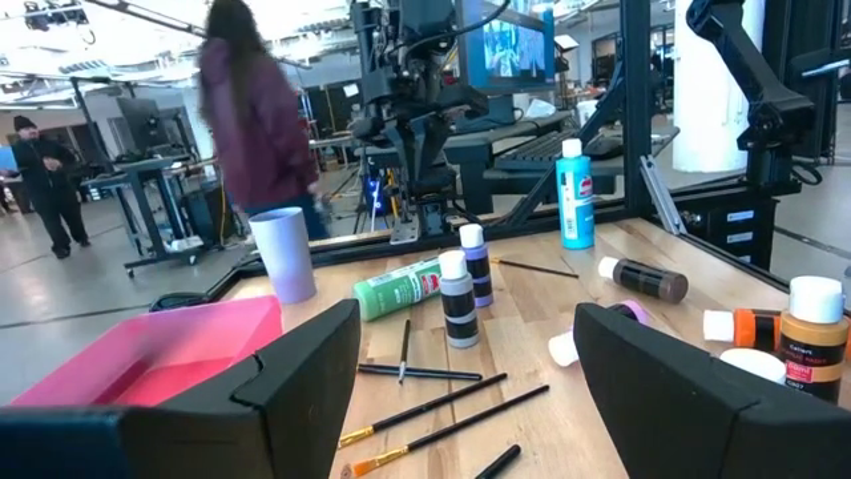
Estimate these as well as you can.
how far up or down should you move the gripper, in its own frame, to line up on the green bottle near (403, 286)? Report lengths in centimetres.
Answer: down: 17.4
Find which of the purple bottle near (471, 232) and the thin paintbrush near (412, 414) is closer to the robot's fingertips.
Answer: thin paintbrush
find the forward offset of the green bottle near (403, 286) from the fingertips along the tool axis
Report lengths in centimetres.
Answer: 38.1
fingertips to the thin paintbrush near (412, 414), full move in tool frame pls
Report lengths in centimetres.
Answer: left: 2.5, down: 20.1, forward: 19.2
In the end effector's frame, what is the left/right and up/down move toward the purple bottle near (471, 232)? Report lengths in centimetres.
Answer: right: 3.6, down: 9.9
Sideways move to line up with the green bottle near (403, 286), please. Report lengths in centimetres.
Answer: left: 4.3
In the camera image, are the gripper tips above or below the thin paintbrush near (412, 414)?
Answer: above
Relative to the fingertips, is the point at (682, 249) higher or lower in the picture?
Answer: higher
